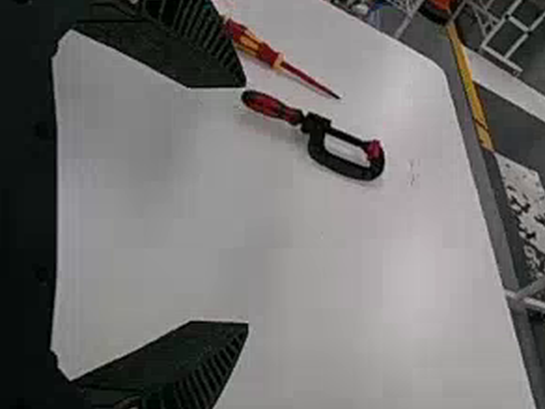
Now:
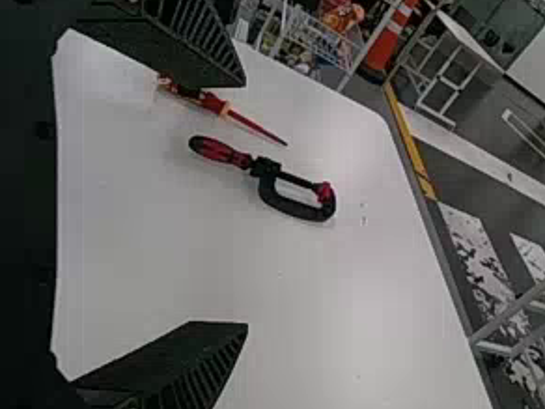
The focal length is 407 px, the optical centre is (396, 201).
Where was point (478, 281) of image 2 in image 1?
[530, 237]
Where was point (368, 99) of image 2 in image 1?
[428, 46]
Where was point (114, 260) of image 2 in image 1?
[171, 215]
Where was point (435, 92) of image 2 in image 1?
[502, 34]
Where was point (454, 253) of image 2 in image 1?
[508, 207]
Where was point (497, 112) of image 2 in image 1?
out of view
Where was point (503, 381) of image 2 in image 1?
out of view
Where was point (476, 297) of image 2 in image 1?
[527, 254]
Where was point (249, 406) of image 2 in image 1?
[290, 360]
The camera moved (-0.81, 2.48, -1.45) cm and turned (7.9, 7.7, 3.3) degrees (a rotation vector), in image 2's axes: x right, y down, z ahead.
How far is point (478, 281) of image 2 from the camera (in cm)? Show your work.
In image 1: (530, 237)
Lens distortion: small
Without the rotation = (530, 237) rotated by (-7.9, -7.7, -3.3) degrees = (477, 286)
Disparity in y = 286 - 281 = 5 px, too small to triangulate
Depth ~ 224.5 cm
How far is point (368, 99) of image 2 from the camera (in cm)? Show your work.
In image 1: (428, 46)
Lens distortion: small
Without the rotation = (428, 46) rotated by (-7.9, -7.7, -3.3) degrees = (366, 108)
Disparity in y = 108 - 99 = 9 px, too small to triangulate
Depth ~ 327.6 cm
